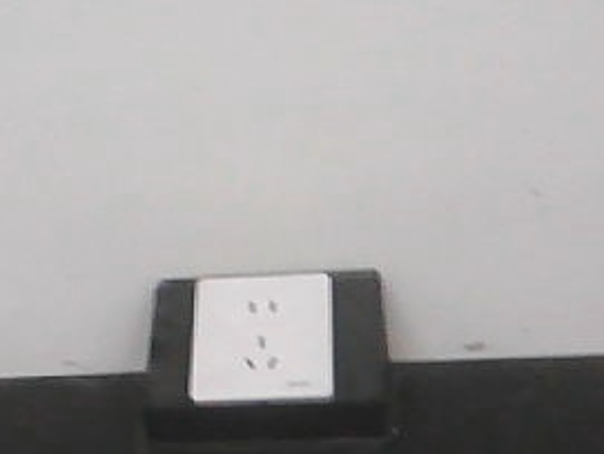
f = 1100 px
At what distance from the camera does the white socket appear in inches? No need to be exact. Write numbers in words. -> Twenty-seven inches.
please estimate depth for the point at (569, 107)
Answer in inches. No need to be exact. Write numbers in words. -> Twenty-six inches.
